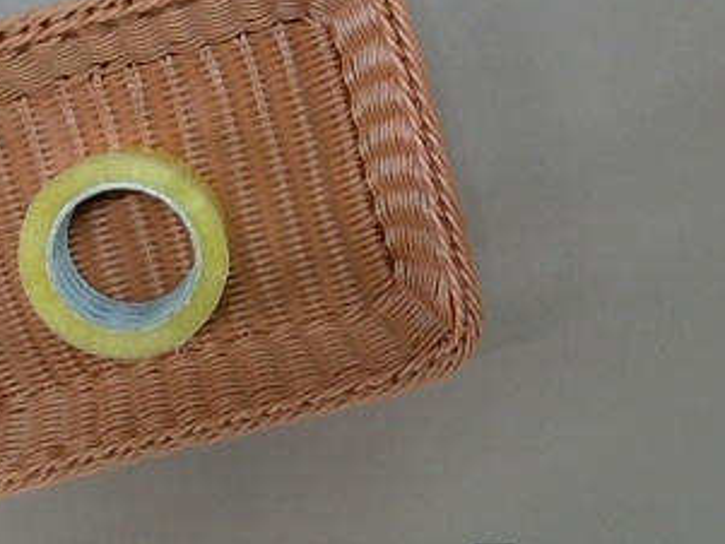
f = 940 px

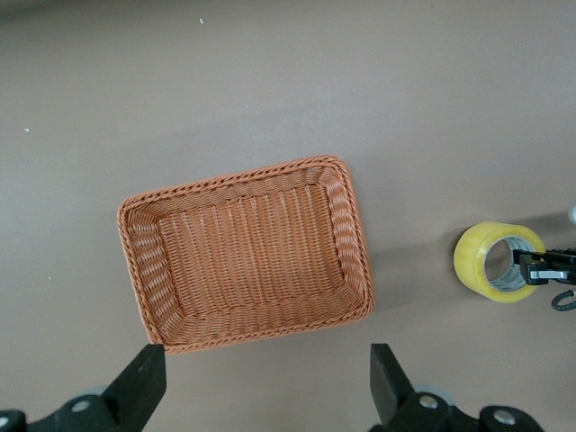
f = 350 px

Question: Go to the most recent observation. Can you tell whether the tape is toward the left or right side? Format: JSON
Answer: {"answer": "right"}

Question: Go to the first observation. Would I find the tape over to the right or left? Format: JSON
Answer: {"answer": "left"}

